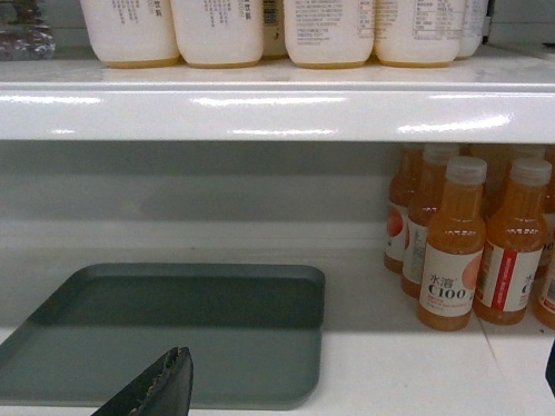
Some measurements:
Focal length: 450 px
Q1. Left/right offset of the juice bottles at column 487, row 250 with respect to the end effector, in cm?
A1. Around 16.5 cm to the right.

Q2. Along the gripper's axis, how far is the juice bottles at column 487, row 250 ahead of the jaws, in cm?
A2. Approx. 36.8 cm.

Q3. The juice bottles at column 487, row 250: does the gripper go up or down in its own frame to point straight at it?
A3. You'd move down.

